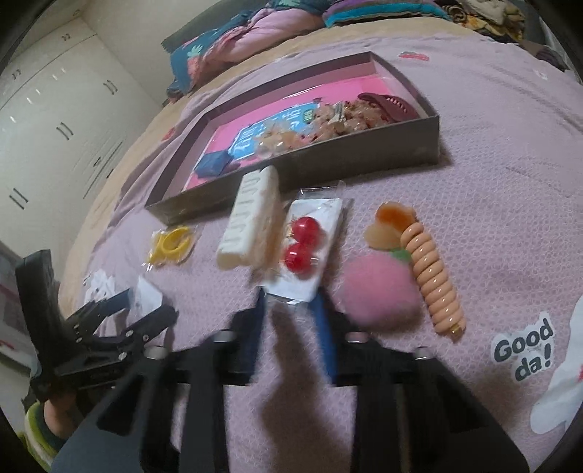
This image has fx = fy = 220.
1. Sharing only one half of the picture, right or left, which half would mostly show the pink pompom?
right
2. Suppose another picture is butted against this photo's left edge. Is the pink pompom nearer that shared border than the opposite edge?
no
